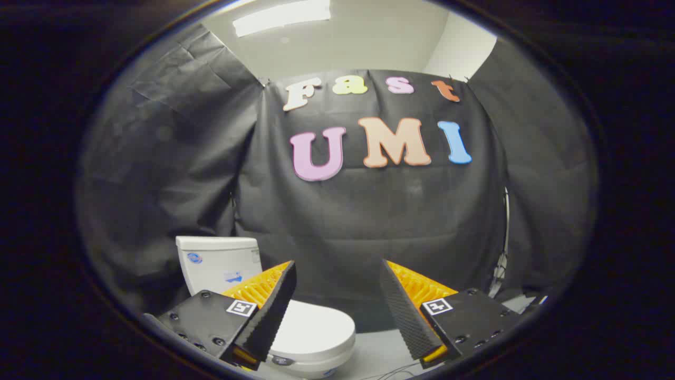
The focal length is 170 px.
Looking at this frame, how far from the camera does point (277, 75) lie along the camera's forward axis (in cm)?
99.6

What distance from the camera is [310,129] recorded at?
2.797ft

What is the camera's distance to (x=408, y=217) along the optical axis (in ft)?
2.35

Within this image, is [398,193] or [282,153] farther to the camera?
[282,153]

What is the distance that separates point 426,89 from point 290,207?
1169 millimetres

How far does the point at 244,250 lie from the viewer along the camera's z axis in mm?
558

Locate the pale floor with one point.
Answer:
(374,351)

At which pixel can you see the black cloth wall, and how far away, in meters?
(368,221), 0.739 meters

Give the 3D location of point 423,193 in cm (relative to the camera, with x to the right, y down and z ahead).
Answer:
(36.7, -1.8, 72.3)

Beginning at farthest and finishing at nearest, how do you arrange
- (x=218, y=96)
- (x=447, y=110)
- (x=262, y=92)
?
(x=262, y=92)
(x=447, y=110)
(x=218, y=96)

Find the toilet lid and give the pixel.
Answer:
[316, 324]

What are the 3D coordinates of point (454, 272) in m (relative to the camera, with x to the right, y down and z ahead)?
(0.546, 0.422, 0.634)

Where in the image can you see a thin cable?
[401, 371]

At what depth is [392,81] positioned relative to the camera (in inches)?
32.84

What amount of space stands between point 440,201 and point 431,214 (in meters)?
0.08

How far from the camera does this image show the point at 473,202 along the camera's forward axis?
0.67 meters

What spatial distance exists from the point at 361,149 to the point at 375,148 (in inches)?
2.68

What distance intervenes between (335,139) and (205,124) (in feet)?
2.33

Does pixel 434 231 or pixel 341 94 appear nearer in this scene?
pixel 434 231

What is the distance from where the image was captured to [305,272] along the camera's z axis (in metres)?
0.74

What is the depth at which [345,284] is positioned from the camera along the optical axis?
0.70 metres
